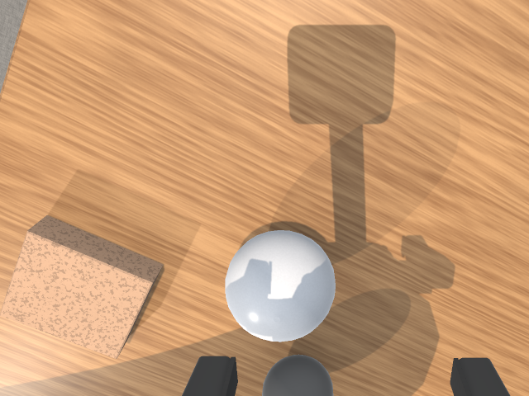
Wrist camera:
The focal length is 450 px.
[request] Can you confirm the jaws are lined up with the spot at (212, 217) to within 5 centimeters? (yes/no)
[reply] no
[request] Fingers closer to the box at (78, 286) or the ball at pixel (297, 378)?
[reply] That's the ball.
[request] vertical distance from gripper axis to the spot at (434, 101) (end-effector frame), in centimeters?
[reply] Estimate: 5.1 centimeters up.
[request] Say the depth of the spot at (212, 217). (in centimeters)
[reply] It's about 25.1 centimeters away.
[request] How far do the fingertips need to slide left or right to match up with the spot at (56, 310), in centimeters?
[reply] It's 15.3 centimeters to the left.
